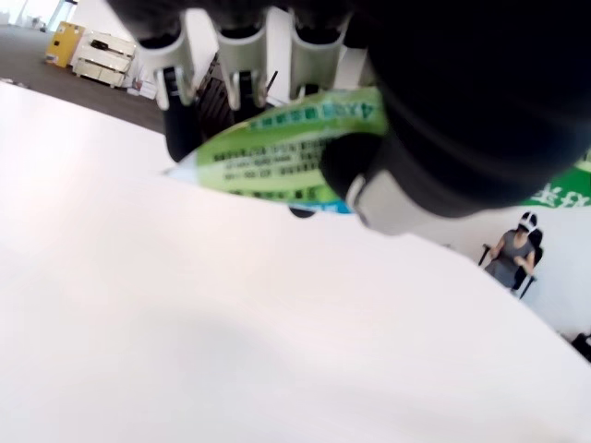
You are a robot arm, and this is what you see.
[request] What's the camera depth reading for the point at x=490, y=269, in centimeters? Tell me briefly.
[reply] Close to 310 centimetres.
